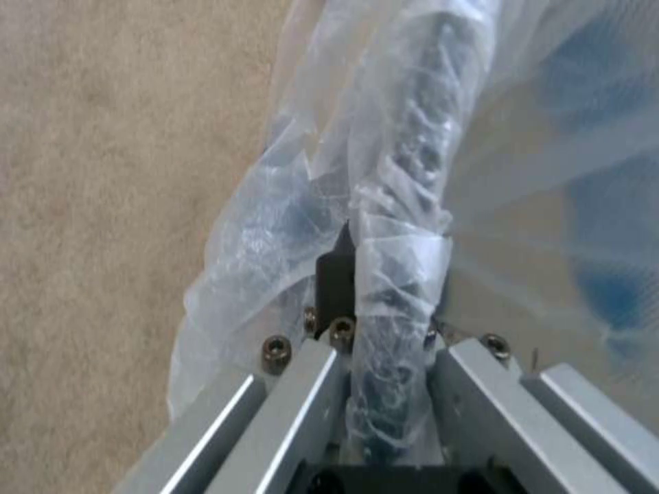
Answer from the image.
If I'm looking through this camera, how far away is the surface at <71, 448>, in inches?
I'd say 14.8 in.
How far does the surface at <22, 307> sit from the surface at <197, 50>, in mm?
It's about 338 mm.
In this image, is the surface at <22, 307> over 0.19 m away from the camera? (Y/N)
Y
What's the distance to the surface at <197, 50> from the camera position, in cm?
It's about 48.8 cm away.
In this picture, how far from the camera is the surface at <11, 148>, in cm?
Somewhere near 42.4 cm.
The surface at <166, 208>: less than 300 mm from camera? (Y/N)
N
